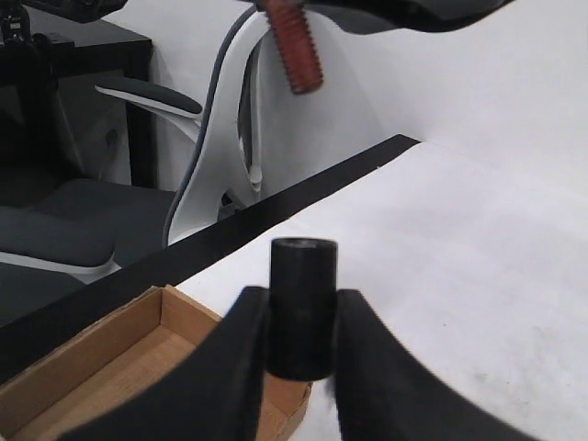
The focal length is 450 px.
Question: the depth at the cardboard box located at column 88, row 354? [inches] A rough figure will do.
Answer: About 13 in.

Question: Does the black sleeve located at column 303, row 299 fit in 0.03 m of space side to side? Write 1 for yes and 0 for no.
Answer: 1

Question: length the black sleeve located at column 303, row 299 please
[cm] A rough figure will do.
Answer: About 3 cm.

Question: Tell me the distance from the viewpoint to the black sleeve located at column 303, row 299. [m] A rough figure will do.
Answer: About 0.10 m.

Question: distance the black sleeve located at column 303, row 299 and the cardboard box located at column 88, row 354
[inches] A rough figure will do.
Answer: About 12 in.

